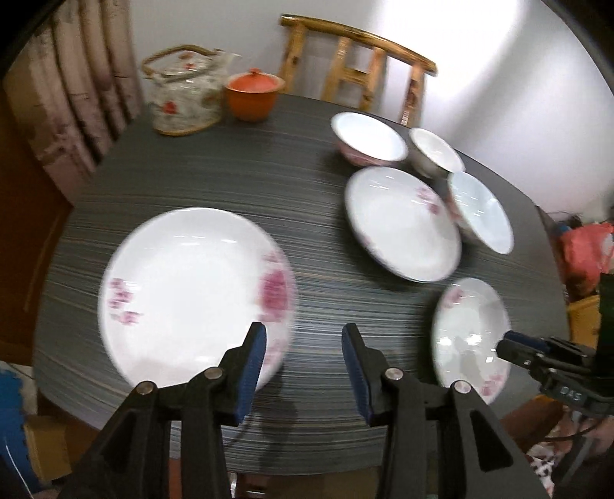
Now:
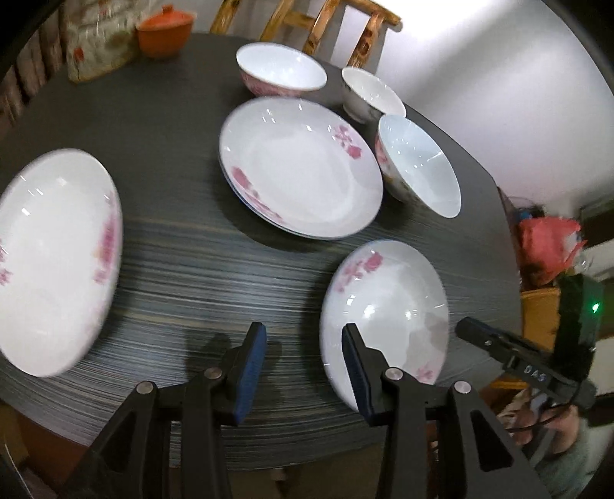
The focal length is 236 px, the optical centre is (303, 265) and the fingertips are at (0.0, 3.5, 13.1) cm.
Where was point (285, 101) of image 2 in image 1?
[380, 171]
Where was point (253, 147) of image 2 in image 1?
[367, 211]
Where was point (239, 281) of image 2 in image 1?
[363, 317]
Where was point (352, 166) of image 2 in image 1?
[434, 221]
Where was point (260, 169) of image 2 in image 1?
[374, 228]
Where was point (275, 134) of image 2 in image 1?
[379, 199]
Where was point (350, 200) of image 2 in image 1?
[437, 249]
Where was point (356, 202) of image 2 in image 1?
[441, 251]
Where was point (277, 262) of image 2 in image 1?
[393, 301]
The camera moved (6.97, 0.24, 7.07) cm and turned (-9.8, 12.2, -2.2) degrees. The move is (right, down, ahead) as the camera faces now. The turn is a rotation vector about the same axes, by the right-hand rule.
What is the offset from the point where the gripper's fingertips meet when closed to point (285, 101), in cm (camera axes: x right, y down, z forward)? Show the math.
In image 1: (380, 171)
Lens distortion: too large to triangulate
Depth ≈ 21.1 cm
Right of the camera ≈ -1.9 cm
Down from the camera ≈ -17.7 cm
From the fingertips = (right, down, depth) - fingertips = (-1.9, -17.7, 21.1) - (0.0, 3.5, 13.1) = (-1.9, -21.2, 8.0) cm
Between the fingers? no
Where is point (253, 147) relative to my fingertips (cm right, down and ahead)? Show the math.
In image 1: (367, 211)
Lens distortion: too large to triangulate
Depth ≈ 20.4 cm
Right of the camera ≈ -4.8 cm
Down from the camera ≈ -11.4 cm
From the fingertips = (right, down, depth) - fingertips = (-4.8, -11.4, 20.4) - (0.0, 3.5, 13.1) = (-4.8, -14.9, 7.3) cm
Between the fingers? no
